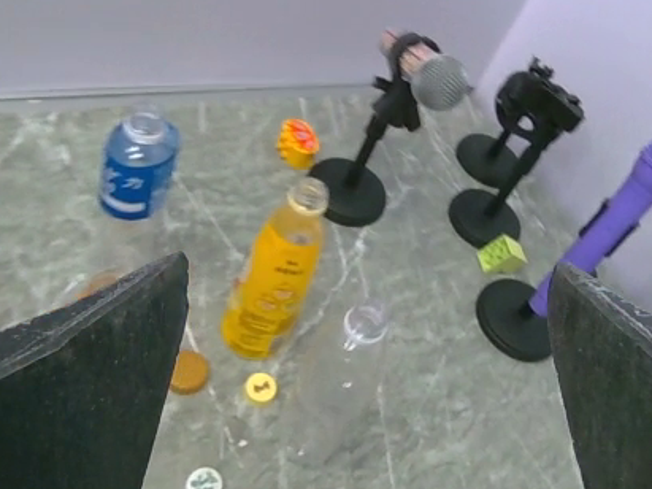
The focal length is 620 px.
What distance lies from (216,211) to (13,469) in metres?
0.657

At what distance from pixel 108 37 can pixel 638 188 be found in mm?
609

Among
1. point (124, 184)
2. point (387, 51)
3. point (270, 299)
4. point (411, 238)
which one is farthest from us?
point (411, 238)

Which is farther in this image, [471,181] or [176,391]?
[471,181]

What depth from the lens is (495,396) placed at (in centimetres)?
68.7

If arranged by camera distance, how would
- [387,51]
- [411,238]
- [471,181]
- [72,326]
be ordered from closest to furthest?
[72,326]
[387,51]
[411,238]
[471,181]

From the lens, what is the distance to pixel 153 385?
0.436 ft

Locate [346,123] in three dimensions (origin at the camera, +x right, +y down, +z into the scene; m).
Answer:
(0.031, -0.179, 0.910)

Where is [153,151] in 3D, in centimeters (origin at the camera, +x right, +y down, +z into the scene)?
(-13.9, -7.6, 51.7)

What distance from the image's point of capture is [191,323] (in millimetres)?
638

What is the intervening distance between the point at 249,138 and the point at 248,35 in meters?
0.137

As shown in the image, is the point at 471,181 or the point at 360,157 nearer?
the point at 360,157

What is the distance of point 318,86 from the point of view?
0.943m

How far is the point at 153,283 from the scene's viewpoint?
0.434 ft

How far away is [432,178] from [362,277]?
0.761 ft

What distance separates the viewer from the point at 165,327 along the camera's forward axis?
140 millimetres

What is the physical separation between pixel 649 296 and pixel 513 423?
0.360 metres

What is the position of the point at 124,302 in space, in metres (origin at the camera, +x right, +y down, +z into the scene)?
(-0.036, 0.010, 0.119)

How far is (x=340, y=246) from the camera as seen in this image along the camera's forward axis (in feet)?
2.485

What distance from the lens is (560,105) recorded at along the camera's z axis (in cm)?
69.4

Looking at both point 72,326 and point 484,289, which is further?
point 484,289

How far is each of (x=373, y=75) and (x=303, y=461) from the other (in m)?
0.620

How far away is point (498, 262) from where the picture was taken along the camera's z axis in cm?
79.2
